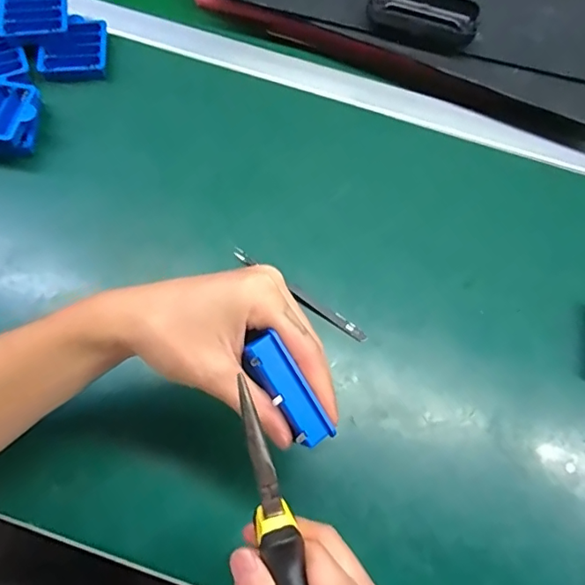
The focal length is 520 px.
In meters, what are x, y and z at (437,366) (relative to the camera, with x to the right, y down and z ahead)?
(0.122, 0.061, 0.431)

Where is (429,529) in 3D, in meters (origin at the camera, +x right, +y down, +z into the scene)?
(0.100, 0.170, 0.380)

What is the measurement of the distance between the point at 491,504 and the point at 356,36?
448 mm

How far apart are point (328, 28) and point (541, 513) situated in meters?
0.48

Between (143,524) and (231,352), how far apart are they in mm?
168

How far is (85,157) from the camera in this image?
0.49 m

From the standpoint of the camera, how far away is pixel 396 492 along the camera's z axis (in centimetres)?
38.8

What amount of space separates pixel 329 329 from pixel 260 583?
0.704 ft

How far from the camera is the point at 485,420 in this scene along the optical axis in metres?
0.41

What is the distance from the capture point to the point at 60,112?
516mm

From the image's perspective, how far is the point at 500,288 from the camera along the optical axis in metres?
0.45

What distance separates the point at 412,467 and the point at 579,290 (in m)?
0.22

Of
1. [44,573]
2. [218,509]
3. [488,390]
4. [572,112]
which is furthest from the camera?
[44,573]

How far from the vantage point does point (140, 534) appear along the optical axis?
0.36 m

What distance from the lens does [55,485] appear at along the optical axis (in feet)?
1.22

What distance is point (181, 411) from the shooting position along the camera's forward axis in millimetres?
392

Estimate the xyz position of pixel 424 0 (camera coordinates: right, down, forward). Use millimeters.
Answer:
(133, -294, 495)

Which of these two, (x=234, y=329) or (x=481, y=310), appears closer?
(x=234, y=329)

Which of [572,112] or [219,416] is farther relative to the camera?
[572,112]

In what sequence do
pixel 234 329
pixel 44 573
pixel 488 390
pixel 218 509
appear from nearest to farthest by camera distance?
pixel 234 329
pixel 218 509
pixel 488 390
pixel 44 573

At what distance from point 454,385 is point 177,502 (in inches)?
9.05

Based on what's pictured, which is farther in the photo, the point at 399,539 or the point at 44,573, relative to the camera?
the point at 44,573

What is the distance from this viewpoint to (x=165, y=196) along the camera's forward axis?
49.6cm
